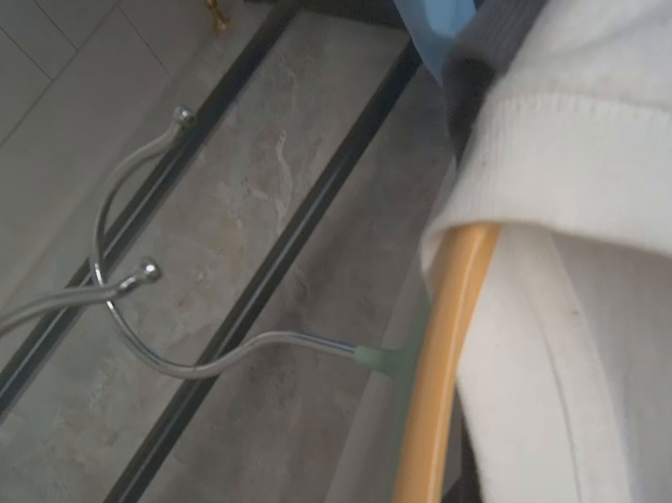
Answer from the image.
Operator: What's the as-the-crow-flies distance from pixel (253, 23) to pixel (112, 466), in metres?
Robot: 0.443 m.
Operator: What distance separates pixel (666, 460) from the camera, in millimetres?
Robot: 87 mm.
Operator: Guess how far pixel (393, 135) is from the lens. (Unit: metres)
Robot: 0.434 m.
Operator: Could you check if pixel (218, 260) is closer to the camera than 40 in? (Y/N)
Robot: Y.
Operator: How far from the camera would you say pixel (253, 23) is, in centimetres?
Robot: 58.9 cm.
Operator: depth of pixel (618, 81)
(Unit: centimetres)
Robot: 7.9 cm.
